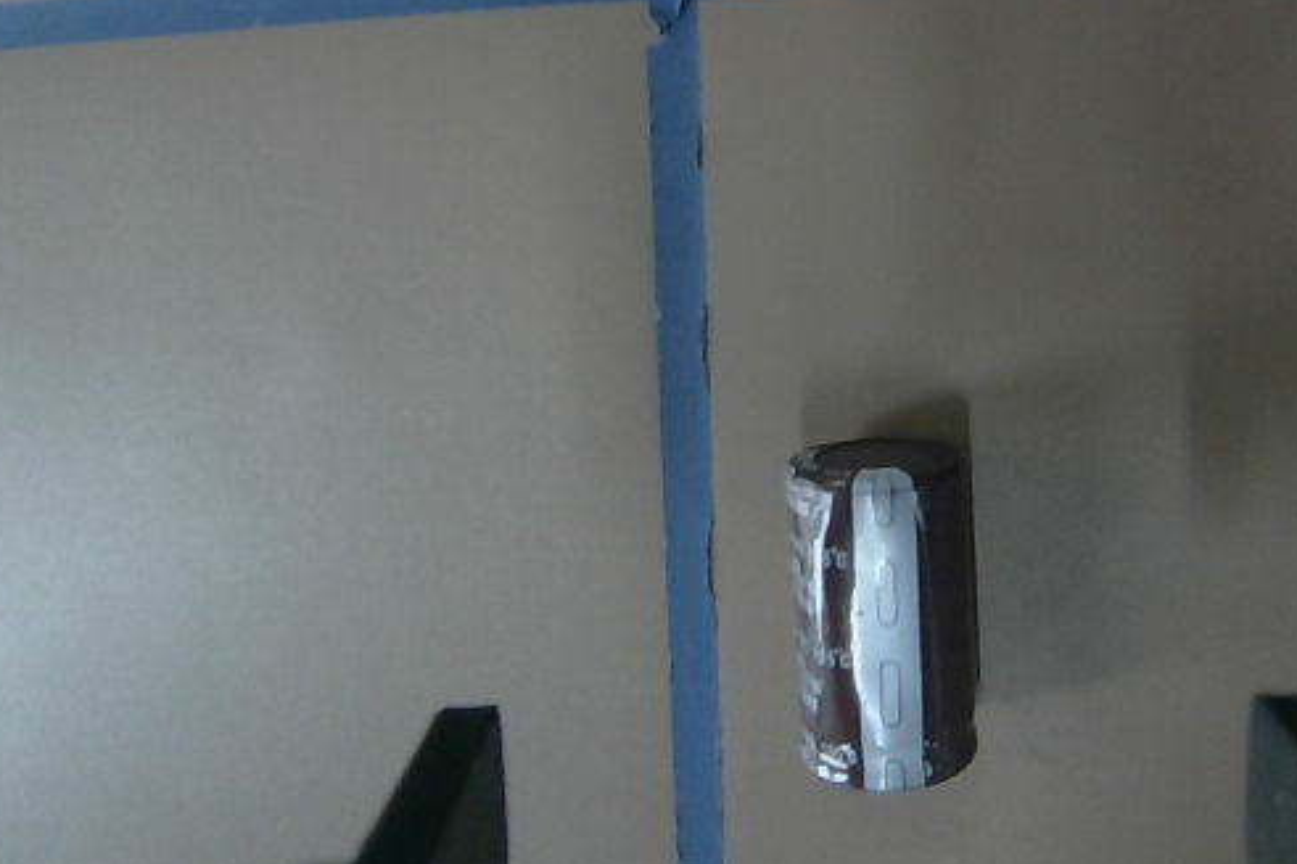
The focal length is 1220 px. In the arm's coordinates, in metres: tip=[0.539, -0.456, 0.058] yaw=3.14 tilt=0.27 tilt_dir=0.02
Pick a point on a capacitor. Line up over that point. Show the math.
Capacitor: at (888, 619)
Spot straight below the gripper: (906, 636)
Error right in the image ≈ -0.003 m
Error up in the image ≈ 0.002 m
Image right, in the arm's axes = (cos(yaw), sin(yaw)) = (cos(3.14), sin(3.14)) = (-1.000, 0.002)
Image up, in the arm's axes = (-sin(yaw), cos(yaw)) = (-0.002, -1.000)
Move = error right × image right + error up × image up = -0.003 × (-1.000, 0.002) + 0.002 × (-0.002, -1.000) = (0.003, -0.002) m
Target = tip + move = (0.539, -0.456) + (0.003, -0.002) = (0.542, -0.458) m
Distance to move = √(0.003² + (-0.002)²) = 0.004 m
Lined up to begin with (within 0.02 m)? 0.004 < 0.02, so yes
